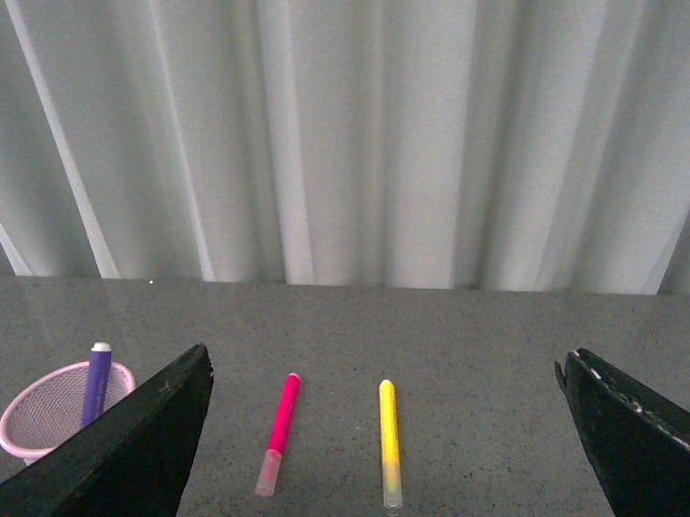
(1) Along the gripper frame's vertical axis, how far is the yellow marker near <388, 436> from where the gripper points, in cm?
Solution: down 27 centimetres
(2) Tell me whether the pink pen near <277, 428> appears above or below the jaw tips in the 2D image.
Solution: below
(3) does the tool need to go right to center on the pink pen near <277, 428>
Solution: no
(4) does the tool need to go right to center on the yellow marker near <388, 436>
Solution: yes
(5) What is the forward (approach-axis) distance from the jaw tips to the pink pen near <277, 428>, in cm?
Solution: 20 centimetres
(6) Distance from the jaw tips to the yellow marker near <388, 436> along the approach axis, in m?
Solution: 0.19 metres
